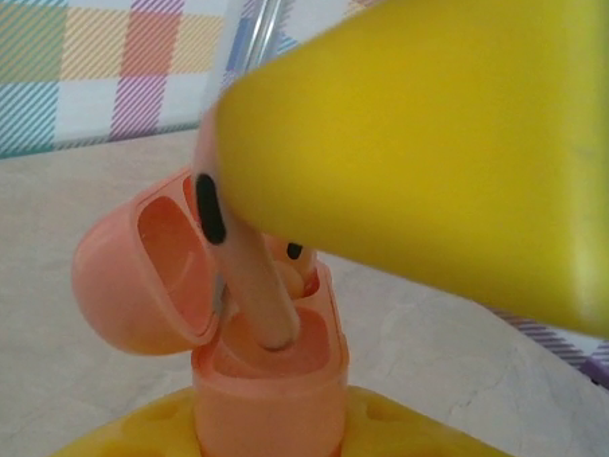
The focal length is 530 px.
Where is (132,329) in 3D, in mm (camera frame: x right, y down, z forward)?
(-21, 13, 65)

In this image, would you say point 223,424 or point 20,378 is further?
point 20,378

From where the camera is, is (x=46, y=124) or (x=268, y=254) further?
(x=46, y=124)

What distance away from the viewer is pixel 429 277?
0.158 feet

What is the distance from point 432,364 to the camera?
55.5cm

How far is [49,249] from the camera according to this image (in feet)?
1.59

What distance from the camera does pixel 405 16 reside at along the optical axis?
0.141ft

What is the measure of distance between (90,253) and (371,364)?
484 mm

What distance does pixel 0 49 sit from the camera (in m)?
0.53

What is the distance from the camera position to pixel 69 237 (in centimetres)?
50.8

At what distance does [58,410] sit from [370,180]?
38.1cm

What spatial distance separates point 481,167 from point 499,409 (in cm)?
55.6

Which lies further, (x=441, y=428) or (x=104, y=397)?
(x=104, y=397)

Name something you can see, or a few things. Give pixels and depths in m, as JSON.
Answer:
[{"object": "salmon-pink charging case", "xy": [266, 417], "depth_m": 0.062}, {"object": "pink earbud", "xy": [248, 260], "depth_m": 0.062}]

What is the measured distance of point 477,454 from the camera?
0.222ft

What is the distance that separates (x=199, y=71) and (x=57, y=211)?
1.182 ft

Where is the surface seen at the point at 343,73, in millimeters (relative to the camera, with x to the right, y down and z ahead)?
(3, -14, 47)

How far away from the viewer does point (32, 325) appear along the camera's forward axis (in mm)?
406
